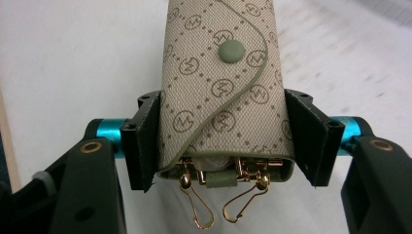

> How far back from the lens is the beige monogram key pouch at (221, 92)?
9.0 cm.
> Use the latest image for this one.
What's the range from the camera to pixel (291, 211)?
11.1 cm.
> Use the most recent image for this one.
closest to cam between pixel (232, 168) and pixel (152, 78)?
Pixel (232, 168).
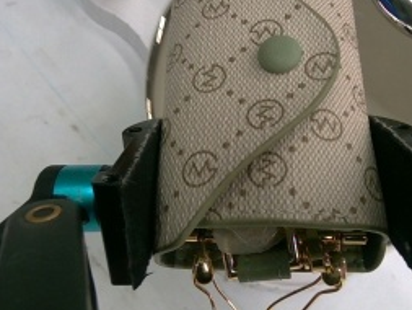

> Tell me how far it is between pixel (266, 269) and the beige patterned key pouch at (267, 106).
4.2 cm.
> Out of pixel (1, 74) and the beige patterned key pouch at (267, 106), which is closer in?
The beige patterned key pouch at (267, 106).
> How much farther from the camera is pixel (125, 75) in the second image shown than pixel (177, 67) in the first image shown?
12.4 cm.
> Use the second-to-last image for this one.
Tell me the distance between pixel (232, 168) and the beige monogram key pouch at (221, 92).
3.2 cm.
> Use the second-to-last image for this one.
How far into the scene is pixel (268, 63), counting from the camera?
9.7 cm.
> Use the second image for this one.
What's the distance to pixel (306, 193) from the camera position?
8.5 cm.
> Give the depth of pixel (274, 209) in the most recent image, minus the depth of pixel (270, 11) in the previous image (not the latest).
-2.7 cm.
